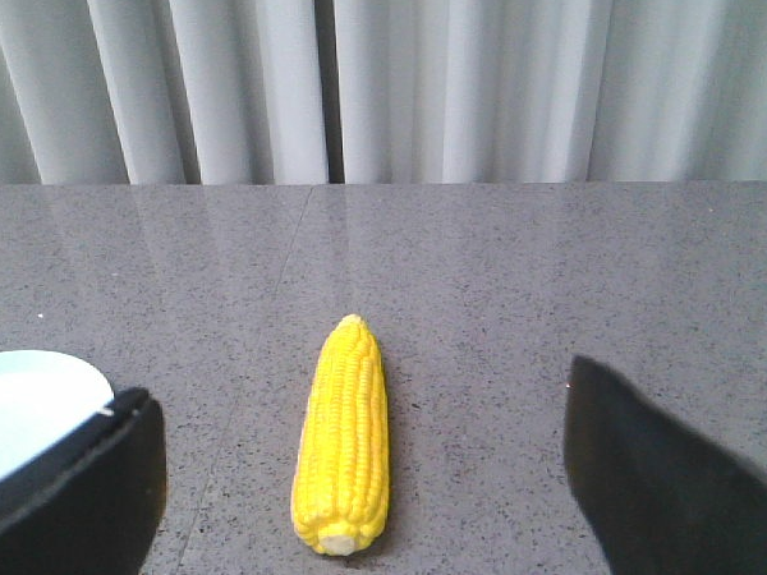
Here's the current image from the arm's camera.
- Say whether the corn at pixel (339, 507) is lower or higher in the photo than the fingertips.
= lower
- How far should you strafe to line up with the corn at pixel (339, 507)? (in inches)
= left: 0.5
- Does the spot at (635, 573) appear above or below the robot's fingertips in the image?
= below
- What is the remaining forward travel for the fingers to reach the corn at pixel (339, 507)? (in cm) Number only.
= 15.0
